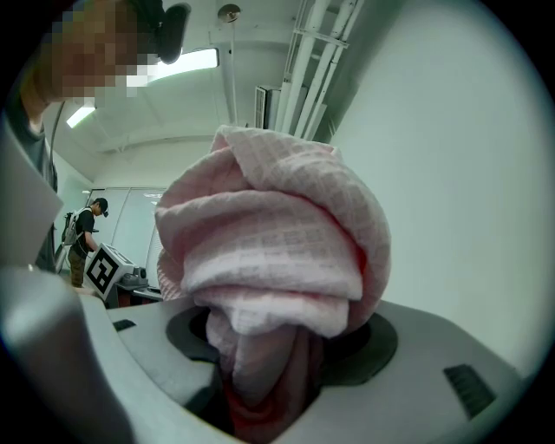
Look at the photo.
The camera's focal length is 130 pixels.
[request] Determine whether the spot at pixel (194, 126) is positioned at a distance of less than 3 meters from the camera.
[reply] yes
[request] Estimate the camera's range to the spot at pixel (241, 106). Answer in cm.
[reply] ~158 centimeters
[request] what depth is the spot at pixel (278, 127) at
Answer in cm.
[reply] ~142 centimeters
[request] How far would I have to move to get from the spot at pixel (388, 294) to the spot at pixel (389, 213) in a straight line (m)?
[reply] ~0.43 meters
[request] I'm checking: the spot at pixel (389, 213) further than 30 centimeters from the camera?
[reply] yes
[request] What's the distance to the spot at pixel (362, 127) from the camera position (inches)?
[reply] ~31 inches
